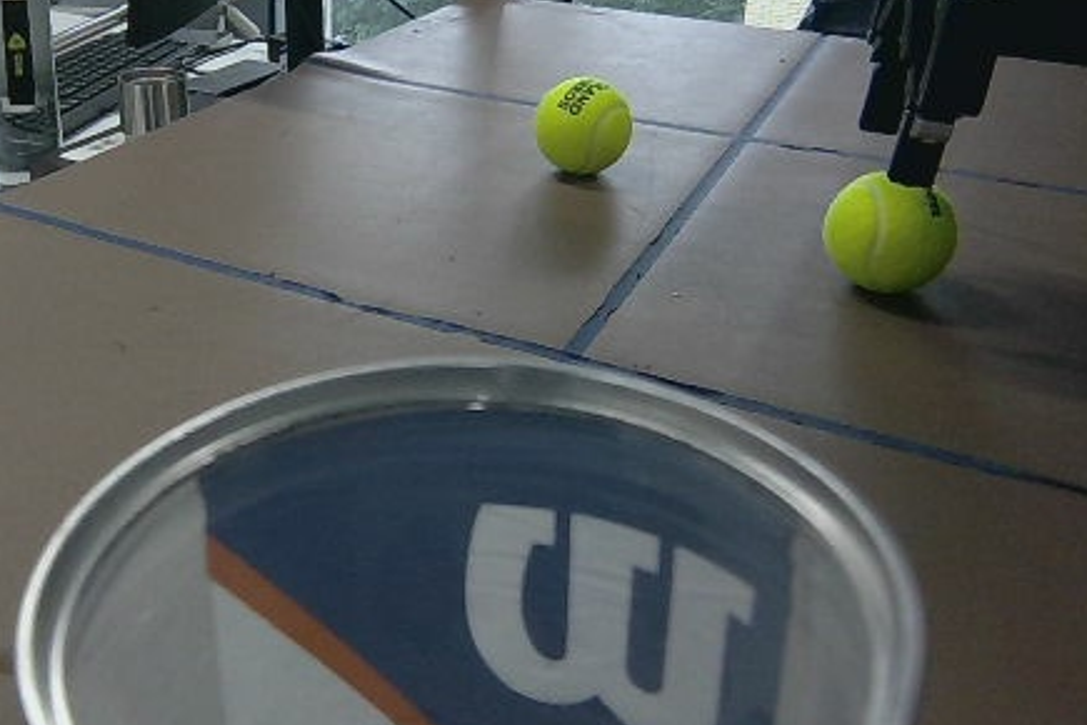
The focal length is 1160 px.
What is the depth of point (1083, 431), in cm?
52.3
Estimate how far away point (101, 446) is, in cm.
49.9
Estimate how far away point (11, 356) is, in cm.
56.9
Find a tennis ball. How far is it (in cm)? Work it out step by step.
Position in the image: (890, 233)
Edges: (872, 288), (904, 185)
Size in pixels = sqrt((904 - 872)^2 + (288 - 185)^2) = 108 px
Real size: about 5.7 cm
Distance = focal length * real size / size in pixels = 1160 * 5.7 / 108 = 61.2 cm
